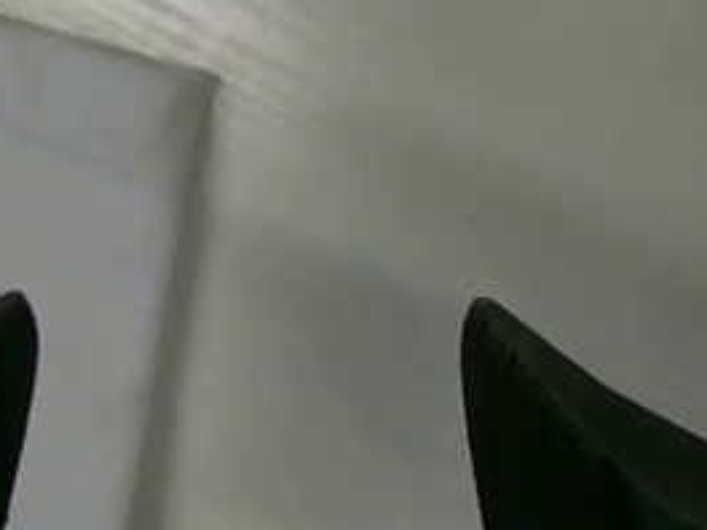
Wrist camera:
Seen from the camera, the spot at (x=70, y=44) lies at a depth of 20.4 cm.
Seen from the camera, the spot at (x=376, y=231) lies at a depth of 20.7 cm.
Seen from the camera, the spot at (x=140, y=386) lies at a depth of 21.8 cm.
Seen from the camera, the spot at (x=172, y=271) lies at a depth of 21.2 cm.
